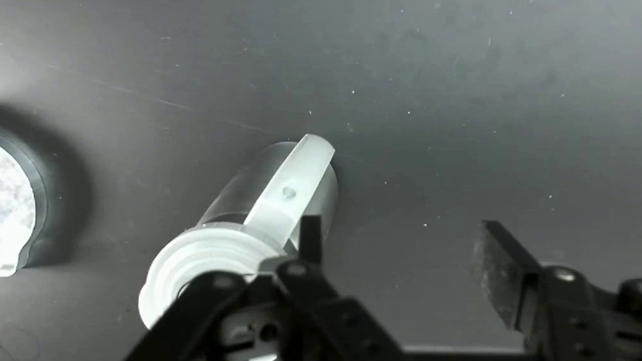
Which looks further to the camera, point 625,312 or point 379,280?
point 379,280

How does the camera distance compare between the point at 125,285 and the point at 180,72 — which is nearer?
the point at 180,72

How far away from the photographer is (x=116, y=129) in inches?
18.85

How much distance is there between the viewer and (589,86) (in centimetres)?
42.2

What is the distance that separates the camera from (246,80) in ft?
1.482

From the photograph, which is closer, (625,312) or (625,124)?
(625,312)

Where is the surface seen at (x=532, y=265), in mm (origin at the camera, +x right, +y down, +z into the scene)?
(60, 24, 132)

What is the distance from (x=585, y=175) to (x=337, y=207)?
0.236 metres

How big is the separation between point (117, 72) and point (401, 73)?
27.5cm

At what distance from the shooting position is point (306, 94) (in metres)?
0.449

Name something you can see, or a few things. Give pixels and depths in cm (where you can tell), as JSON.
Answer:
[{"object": "lid", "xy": [207, 250], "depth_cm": 23.5}, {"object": "handle", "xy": [287, 180]}]

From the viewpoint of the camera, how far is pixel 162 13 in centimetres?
44.3

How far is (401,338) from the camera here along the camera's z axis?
0.511m

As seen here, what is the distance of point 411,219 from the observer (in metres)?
0.472

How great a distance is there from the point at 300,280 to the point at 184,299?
0.029 meters

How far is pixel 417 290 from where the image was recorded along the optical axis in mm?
493

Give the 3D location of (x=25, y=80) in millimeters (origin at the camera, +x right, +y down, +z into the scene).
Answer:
(-299, -101, 476)

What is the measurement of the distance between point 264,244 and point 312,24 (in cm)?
26.4
